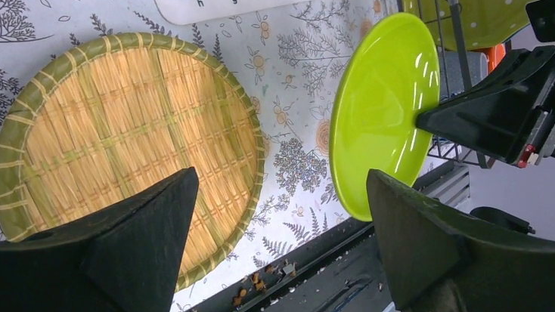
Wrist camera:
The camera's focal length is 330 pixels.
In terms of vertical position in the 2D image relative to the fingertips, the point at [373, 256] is further down.
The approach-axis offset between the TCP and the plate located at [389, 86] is 4.3 in.
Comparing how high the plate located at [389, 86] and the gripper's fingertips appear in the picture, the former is higher.
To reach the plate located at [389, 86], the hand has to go right.
